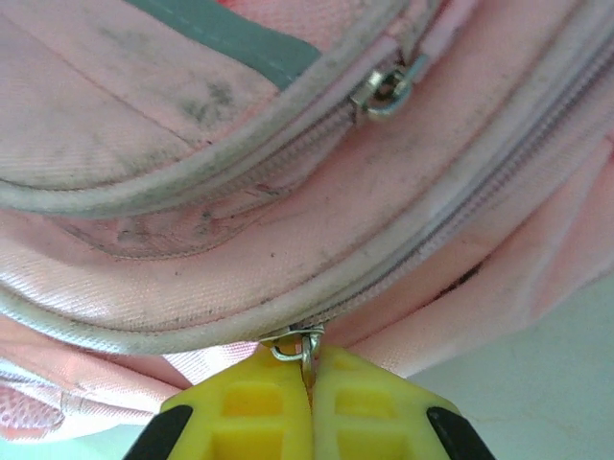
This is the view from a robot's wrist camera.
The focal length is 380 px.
Measured in 3D, the distance from point column 246, row 430 to point column 99, row 336 is 0.05 m.
Given point column 246, row 430 and point column 106, row 310, the farther one from the lens is point column 106, row 310.
The depth of point column 250, row 386 is 0.08 m.
Point column 83, row 308 is at a depth of 0.09 m.
The distance between the lens and point column 124, row 316 is 0.09 m.
The z-distance from the camera to point column 99, row 336 is 0.09 m.
Point column 106, row 322 has a depth from the camera of 0.09 m.
